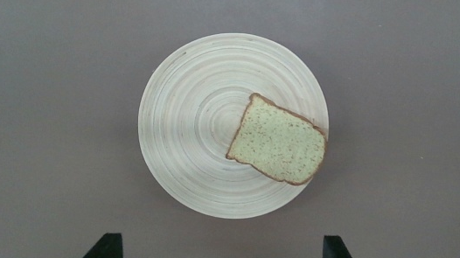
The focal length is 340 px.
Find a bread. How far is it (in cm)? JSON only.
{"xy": [276, 141], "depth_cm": 52.9}
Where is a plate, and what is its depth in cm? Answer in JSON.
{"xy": [195, 97], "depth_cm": 54.4}
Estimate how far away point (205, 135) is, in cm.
56.0
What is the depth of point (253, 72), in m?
0.532
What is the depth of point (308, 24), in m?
0.538
